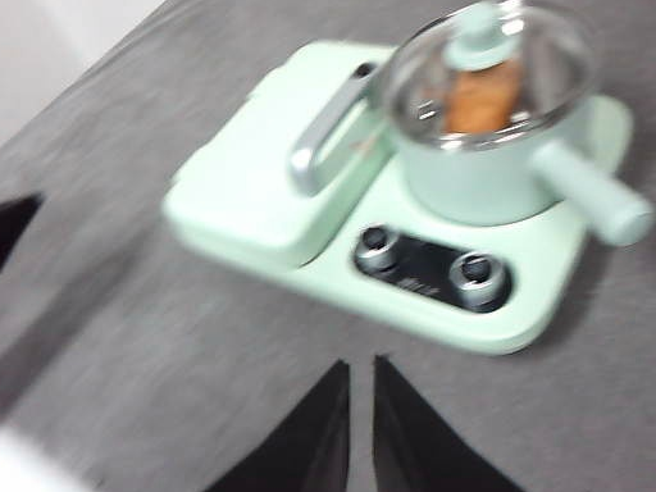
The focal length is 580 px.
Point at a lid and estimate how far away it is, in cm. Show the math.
Location: (492, 72)
Opposite edges: (390, 115), (590, 32)
Size in pixels = sqrt((590 - 390)^2 + (115 - 32)^2) = 217 px
Actual size ≈ 15.0 cm
Depth = focal length * actual size / size in pixels = 580 * 15.0 / 217 = 40.1 cm
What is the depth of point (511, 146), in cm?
38.1
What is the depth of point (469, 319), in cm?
40.1
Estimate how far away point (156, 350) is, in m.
0.53
